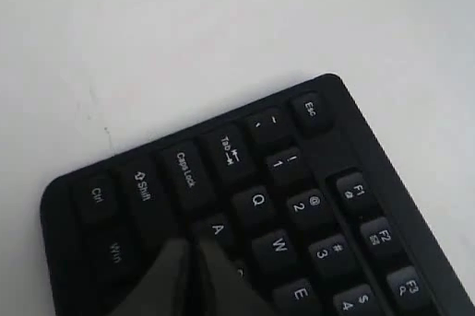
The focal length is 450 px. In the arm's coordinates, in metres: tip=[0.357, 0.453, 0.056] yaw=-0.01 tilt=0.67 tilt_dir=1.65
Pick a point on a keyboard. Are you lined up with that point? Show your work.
Keyboard: at (287, 177)
Where the gripper would land if lowered straight down: (196, 301)
Gap right in the picture ≈ 0.036 m
Gap up in the picture ≈ 0.046 m
Picture right, in the arm's axes = (cos(yaw), sin(yaw)) = (cos(-0.01), sin(-0.01)) = (1.000, -0.010)
Picture up, in the arm's axes = (-sin(yaw), cos(yaw)) = (0.010, 1.000)
Move = gap right × picture right + gap up × picture up = 0.036 × (1.000, -0.010) + 0.046 × (0.010, 1.000) = (0.036, 0.046) m
Target = tip + move = (0.357, 0.453) + (0.036, 0.046) = (0.393, 0.499) m
Distance to move = √(0.036² + 0.046²) = 0.058 m
Lined up (within 0.02 m)? 0.058 ≥ 0.02, so no
